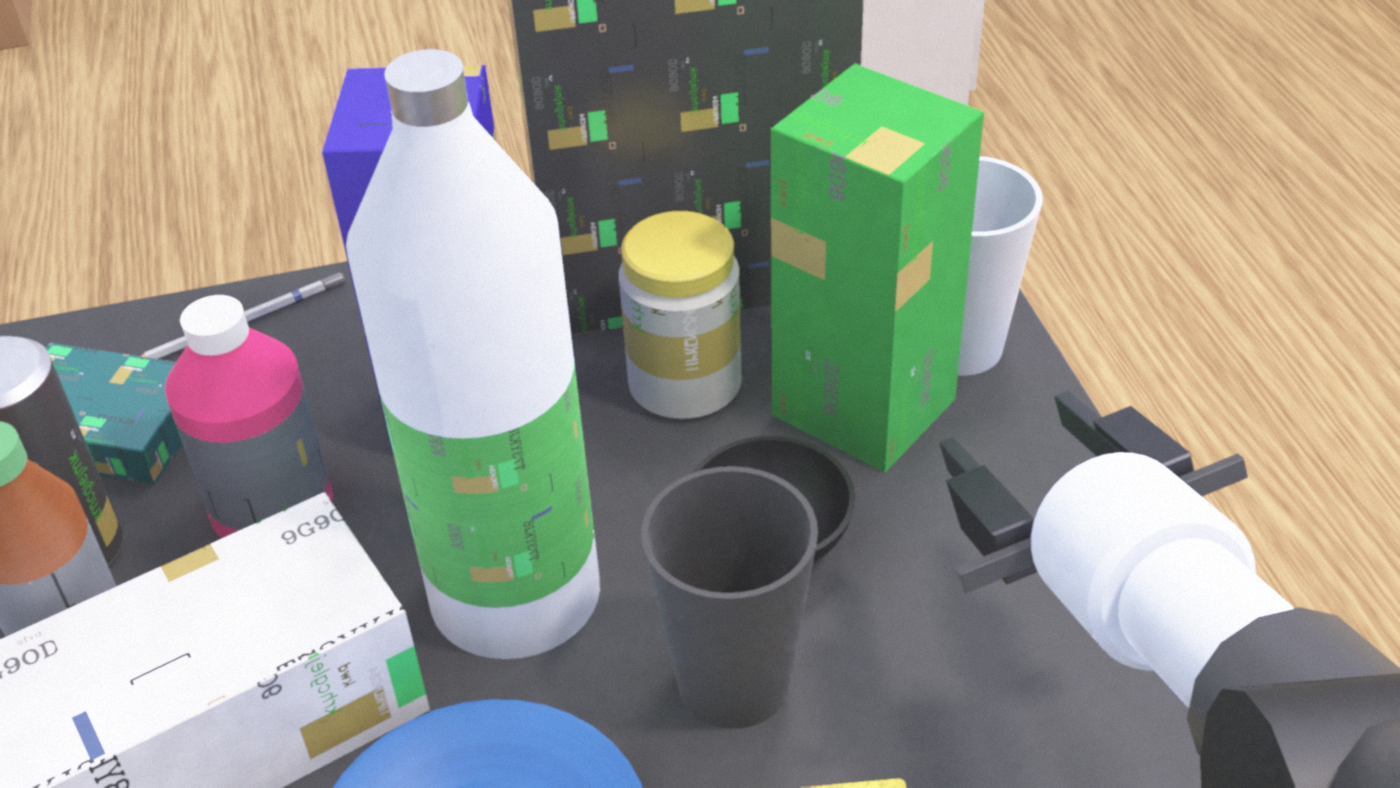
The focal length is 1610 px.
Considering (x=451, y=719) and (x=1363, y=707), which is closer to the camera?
(x=1363, y=707)

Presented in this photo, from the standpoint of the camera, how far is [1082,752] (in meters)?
0.752

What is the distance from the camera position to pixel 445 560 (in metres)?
0.760

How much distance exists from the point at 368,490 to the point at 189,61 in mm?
1951

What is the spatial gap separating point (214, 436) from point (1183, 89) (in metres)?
1.998

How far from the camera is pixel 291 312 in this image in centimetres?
100.4

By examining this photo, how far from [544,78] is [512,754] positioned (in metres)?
0.351

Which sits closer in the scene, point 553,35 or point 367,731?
point 367,731

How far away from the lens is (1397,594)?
1.748 meters

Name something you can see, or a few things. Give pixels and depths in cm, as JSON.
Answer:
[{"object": "bottle", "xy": [475, 371], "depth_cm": 67.1}, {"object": "jar", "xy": [681, 314], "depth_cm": 86.2}]

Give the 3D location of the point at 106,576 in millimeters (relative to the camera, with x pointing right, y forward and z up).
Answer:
(-283, 771, -87)

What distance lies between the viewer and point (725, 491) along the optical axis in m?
0.745

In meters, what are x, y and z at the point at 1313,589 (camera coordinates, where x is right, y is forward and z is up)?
(0.667, 1.757, -0.213)

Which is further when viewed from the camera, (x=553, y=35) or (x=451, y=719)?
(x=553, y=35)

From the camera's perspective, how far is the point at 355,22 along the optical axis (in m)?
2.704

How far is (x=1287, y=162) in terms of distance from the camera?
2.327 m

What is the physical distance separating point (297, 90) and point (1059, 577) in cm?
216.3

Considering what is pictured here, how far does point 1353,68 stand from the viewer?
2499 mm
